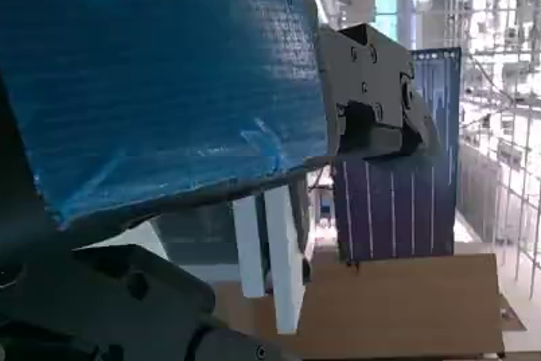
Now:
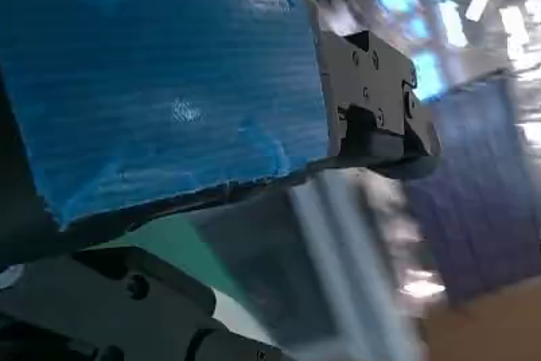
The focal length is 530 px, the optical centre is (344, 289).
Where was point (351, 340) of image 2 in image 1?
[245, 273]
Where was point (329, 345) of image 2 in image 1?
[220, 272]
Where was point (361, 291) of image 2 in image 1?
[266, 228]
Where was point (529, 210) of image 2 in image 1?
[443, 192]
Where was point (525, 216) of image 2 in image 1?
[438, 196]
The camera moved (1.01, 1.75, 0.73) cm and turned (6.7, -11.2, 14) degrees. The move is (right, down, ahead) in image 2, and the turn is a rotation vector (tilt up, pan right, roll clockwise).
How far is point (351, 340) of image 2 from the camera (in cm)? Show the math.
Same point in image 1: (245, 273)
Lens distortion: small
Without the rotation = (245, 273) rotated by (-6.7, 11.2, -14) degrees = (355, 346)
Shift in y = 346 - 340 = 6 px, too small to triangulate
Depth ≈ 156.4 cm
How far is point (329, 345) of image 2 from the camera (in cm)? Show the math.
Same point in image 1: (220, 272)
Lens distortion: small
Without the rotation = (220, 272) rotated by (-6.7, 11.2, -14) degrees = (332, 351)
Shift in y = 351 - 345 = 6 px, too small to triangulate
Depth ≈ 180.2 cm
